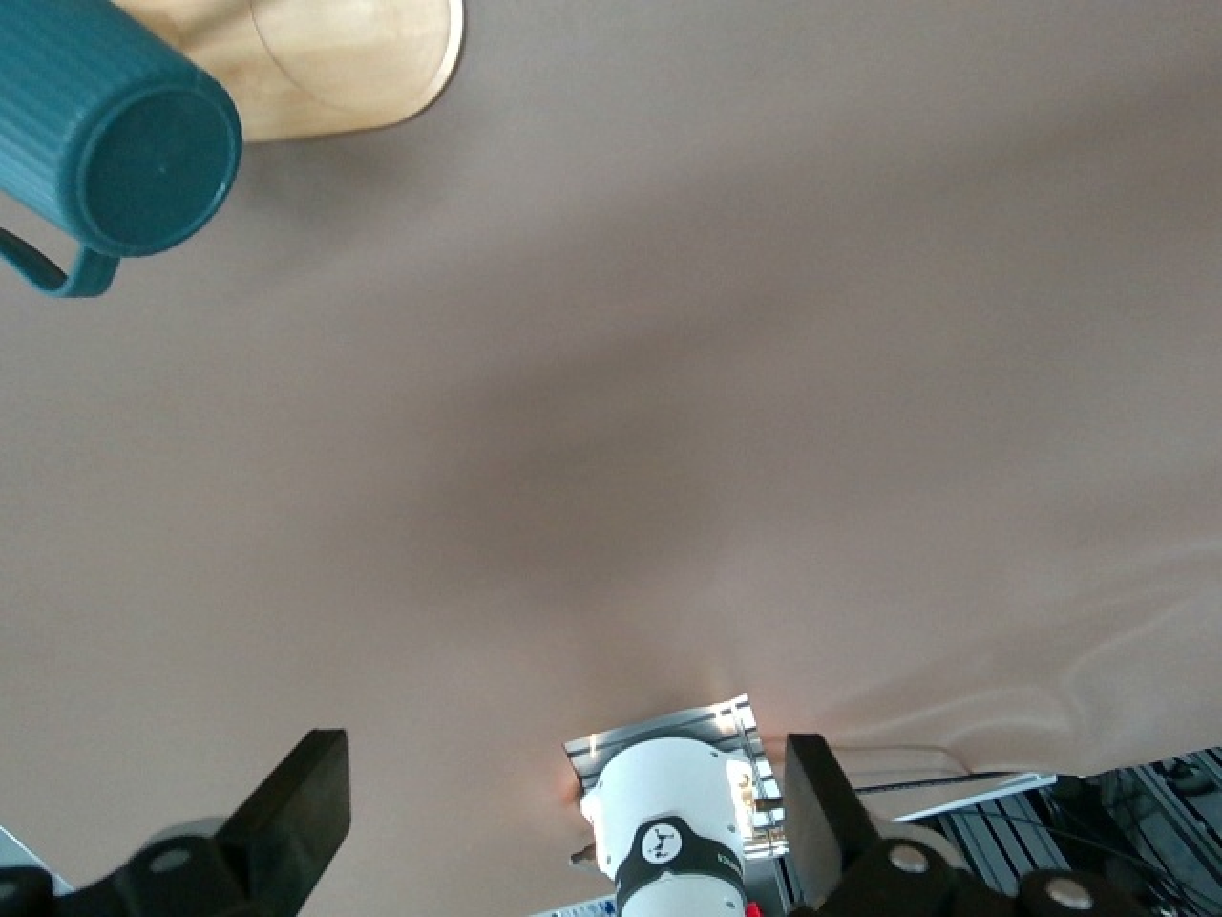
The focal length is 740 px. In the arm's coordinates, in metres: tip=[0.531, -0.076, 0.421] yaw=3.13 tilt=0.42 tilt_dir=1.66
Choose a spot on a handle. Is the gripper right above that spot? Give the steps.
Handle: at (96, 268)
Where the gripper would land: (571, 267)
Error right in the image ≈ -0.182 m
Error up in the image ≈ 0.067 m
Image right, in the arm's axes = (cos(yaw), sin(yaw)) = (cos(3.13), sin(3.13)) = (-1.000, 0.012)
Image up, in the arm's axes = (-sin(yaw), cos(yaw)) = (-0.012, -1.000)
Move = error right × image right + error up × image up = -0.182 × (-1.000, 0.012) + 0.067 × (-0.012, -1.000) = (0.181, -0.069) m
New position = tip + move = (0.531, -0.076) + (0.181, -0.069) = (0.712, -0.145) m
Distance to move = √(0.181² + (-0.069)²) = 0.194 m
Lined up (within 0.02 m)? 0.194 ≥ 0.02, so no
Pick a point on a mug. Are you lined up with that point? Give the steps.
Mug: at (121, 138)
Where the gripper would land: (571, 267)
Error right in the image ≈ -0.145 m
Error up in the image ≈ 0.114 m
Image right, in the arm's axes = (cos(yaw), sin(yaw)) = (cos(3.13), sin(3.13)) = (-1.000, 0.012)
Image up, in the arm's axes = (-sin(yaw), cos(yaw)) = (-0.012, -1.000)
Move = error right × image right + error up × image up = -0.145 × (-1.000, 0.012) + 0.114 × (-0.012, -1.000) = (0.144, -0.116) m
New position = tip + move = (0.531, -0.076) + (0.144, -0.116) = (0.675, -0.192) m
Distance to move = √(0.144² + (-0.116)²) = 0.185 m
Lined up (within 0.02 m)? 0.185 ≥ 0.02, so no
